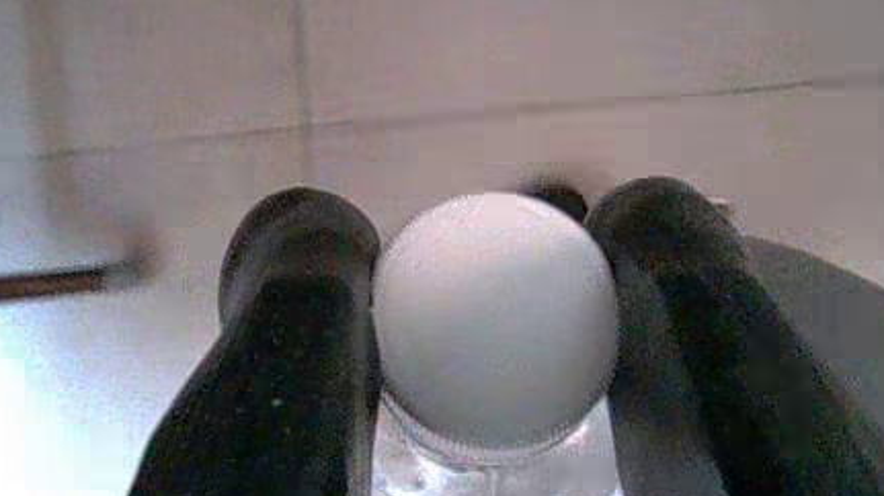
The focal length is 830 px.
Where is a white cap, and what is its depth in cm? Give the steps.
Position in the image: (493, 292)
Opposite edges: (495, 193), (495, 447)
Size in the image = 447 − 193 = 254 px
True size ≈ 2.7 cm
Depth = focal length × true size ÷ size in the image = 830 × 2.7 ÷ 254 = 8.8 cm
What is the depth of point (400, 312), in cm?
8.6
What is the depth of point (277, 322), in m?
0.073
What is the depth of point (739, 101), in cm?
62.4
